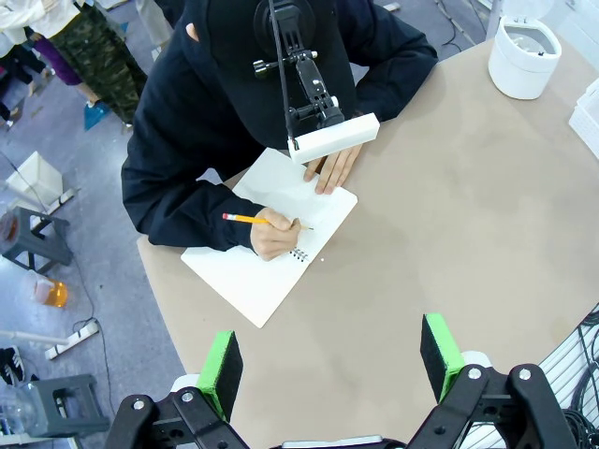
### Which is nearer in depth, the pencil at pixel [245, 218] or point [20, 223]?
pencil at pixel [245, 218]

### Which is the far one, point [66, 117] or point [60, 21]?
point [66, 117]

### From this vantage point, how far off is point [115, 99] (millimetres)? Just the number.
1644

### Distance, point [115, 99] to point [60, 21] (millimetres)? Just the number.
619

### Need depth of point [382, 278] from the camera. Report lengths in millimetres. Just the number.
539

